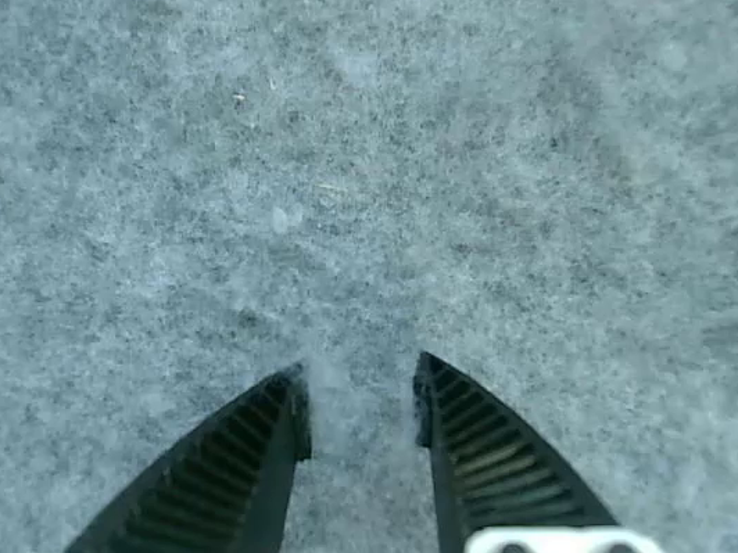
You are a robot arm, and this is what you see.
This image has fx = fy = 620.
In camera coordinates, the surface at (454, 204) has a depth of 5.2 inches.
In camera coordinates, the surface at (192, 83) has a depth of 5.3 inches.
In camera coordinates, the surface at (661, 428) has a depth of 5.1 inches.
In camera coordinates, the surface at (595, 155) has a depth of 5.2 inches.
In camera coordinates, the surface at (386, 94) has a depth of 5.3 inches.
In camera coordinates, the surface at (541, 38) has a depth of 5.3 inches.
